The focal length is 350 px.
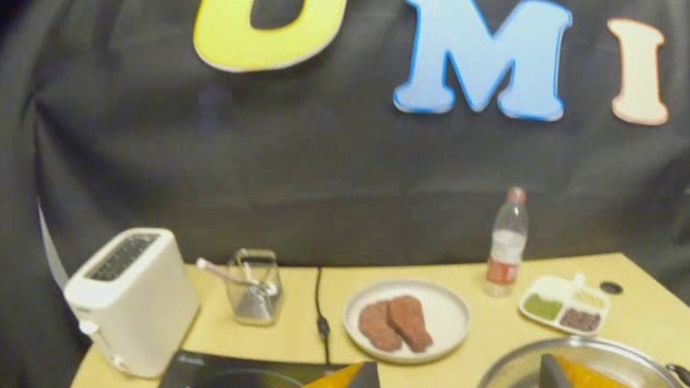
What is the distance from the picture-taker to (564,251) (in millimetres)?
679

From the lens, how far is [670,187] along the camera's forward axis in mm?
573

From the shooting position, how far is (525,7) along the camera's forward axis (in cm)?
48.7

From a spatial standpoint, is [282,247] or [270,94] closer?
[270,94]

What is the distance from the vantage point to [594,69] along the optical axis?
0.515 m

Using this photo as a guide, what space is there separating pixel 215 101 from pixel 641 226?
1.063m

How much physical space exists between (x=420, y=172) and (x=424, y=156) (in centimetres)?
3.6

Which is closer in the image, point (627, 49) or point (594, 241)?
point (627, 49)

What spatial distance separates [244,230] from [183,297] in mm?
230

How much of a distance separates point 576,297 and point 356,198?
0.480m

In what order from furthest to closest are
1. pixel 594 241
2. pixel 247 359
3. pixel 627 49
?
1. pixel 594 241
2. pixel 627 49
3. pixel 247 359

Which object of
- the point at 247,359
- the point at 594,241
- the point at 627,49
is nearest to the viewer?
the point at 247,359

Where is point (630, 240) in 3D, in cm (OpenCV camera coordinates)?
(74.0, 13.3, 65.0)

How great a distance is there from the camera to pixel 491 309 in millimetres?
540

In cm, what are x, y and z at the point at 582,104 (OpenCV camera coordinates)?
(46.5, -22.4, 54.3)

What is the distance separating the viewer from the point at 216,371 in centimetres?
38.3

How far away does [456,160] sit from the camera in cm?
61.2

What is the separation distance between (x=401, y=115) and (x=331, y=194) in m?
0.216

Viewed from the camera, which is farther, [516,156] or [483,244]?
[483,244]

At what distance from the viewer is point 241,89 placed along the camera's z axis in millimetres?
584

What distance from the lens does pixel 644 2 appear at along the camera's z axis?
0.428 m

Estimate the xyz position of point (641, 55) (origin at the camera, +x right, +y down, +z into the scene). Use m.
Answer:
(0.623, -0.388, 0.481)

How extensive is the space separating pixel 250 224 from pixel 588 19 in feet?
2.838
